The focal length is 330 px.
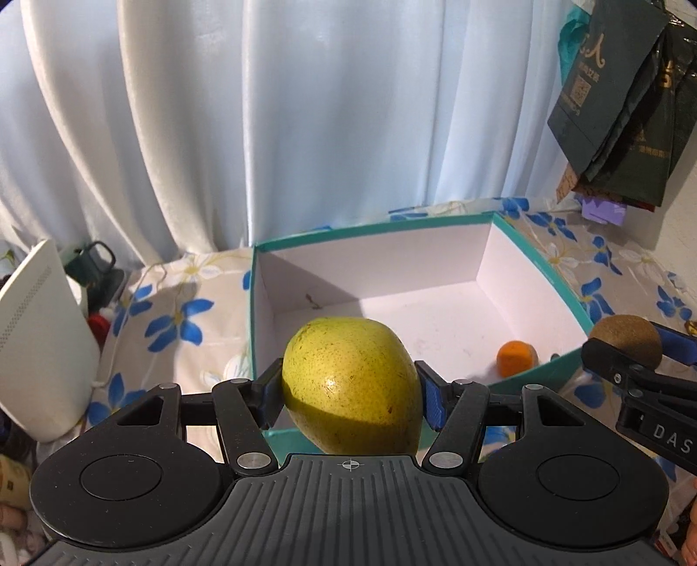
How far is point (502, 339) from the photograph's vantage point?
0.355 meters

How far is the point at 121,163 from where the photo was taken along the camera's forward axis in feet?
1.225

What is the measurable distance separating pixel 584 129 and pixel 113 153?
27.63 inches

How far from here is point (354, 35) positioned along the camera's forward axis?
34.3 centimetres

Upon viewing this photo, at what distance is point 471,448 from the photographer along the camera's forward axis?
2.51 inches

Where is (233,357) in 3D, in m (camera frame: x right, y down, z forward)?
(-0.131, 0.080, 0.349)

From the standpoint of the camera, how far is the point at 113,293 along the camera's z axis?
1.431 feet

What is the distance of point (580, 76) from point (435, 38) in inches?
9.53

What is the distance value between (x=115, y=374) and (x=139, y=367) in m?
0.040

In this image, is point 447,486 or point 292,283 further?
point 292,283

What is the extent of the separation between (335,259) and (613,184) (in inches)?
17.56

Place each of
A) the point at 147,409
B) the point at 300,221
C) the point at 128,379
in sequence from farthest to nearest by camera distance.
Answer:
the point at 300,221
the point at 128,379
the point at 147,409

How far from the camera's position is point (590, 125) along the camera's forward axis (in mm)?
334

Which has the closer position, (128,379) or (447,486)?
(447,486)

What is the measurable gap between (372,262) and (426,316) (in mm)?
93

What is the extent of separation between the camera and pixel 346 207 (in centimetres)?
53.9

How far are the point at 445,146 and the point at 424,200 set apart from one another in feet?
0.370

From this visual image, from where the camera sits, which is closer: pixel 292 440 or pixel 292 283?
pixel 292 440

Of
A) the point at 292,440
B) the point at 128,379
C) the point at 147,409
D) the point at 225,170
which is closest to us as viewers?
the point at 147,409

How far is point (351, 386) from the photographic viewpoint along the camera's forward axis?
9.8 centimetres

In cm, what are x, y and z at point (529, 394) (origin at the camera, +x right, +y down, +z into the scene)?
(5.4, 3.2, 8.3)

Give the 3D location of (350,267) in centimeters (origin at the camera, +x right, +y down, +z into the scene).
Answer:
(0.1, -2.3, 37.3)

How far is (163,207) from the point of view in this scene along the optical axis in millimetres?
412
